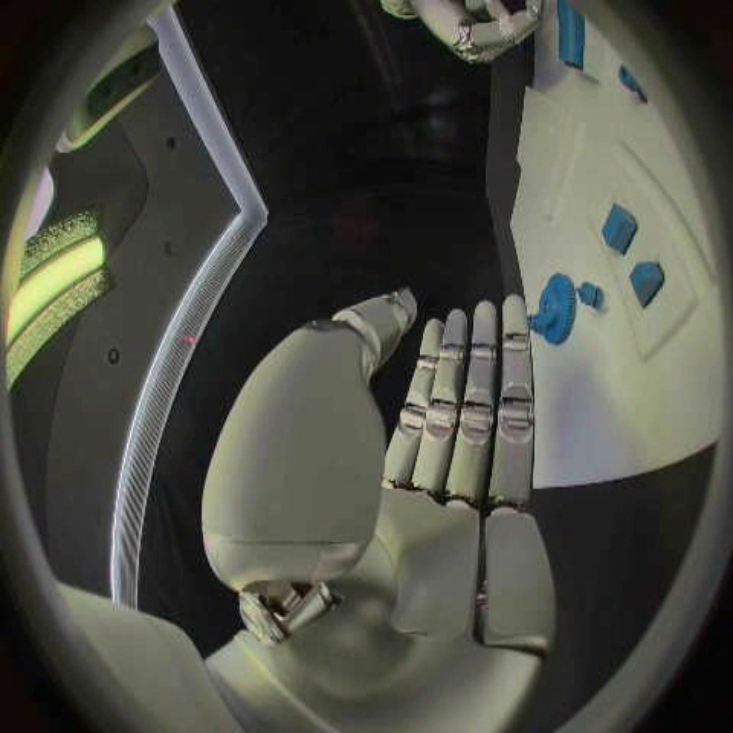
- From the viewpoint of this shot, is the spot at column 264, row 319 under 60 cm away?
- no
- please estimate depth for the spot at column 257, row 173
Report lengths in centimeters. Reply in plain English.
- The spot at column 257, row 173 sits 119.6 cm from the camera.
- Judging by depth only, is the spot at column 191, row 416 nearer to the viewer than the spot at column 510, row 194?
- no
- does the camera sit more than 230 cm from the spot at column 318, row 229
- no
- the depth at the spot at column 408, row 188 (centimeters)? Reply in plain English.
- The estimated depth of the spot at column 408, row 188 from the camera is 100.3 cm.
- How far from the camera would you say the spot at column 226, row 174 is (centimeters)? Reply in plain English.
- The range from the camera to the spot at column 226, row 174 is 115.1 cm.
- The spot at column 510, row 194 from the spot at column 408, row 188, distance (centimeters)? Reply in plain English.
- A straight line from the spot at column 510, row 194 to the spot at column 408, row 188 would be 86.9 cm long.
